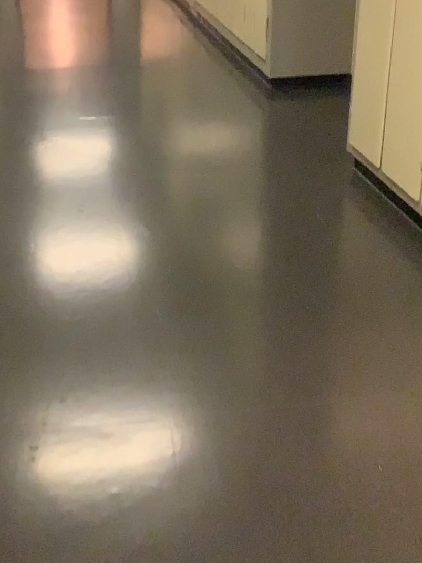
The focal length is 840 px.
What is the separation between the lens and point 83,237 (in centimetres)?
335

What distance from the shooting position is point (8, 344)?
263cm

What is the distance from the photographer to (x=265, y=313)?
9.25ft

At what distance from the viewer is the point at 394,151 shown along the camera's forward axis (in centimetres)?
350

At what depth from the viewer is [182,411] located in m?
2.34

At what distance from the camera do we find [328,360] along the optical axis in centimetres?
256

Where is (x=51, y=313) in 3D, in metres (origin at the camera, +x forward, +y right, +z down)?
(2.82, -0.54, 0.11)

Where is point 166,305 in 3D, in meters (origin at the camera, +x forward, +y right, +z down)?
(2.87, -0.15, 0.08)

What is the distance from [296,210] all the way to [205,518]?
188 centimetres

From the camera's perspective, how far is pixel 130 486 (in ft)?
6.77

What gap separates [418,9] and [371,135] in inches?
25.3

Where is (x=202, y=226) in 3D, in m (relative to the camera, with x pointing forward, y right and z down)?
(3.46, -0.04, -0.23)

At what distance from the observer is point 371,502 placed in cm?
203

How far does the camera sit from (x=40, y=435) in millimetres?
2228
